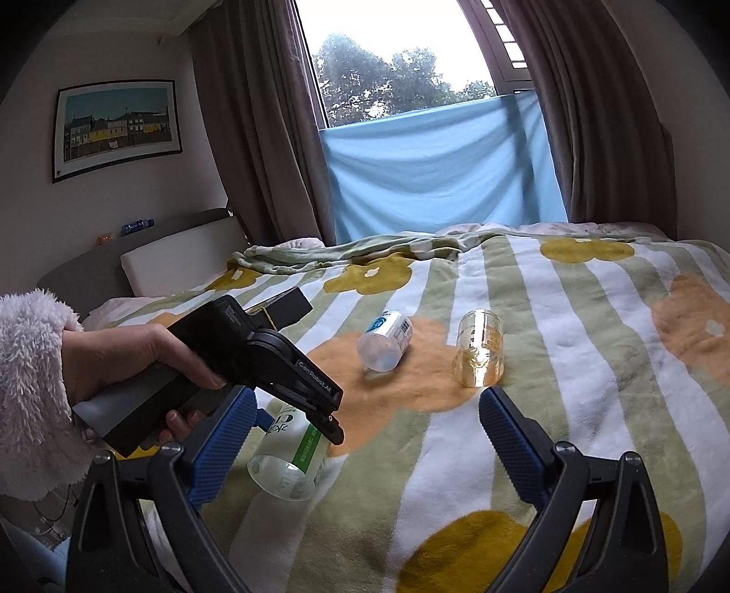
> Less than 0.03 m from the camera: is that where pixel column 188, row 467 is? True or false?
false
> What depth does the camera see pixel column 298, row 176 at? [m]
1.110
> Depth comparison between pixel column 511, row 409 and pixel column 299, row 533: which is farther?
pixel column 299, row 533
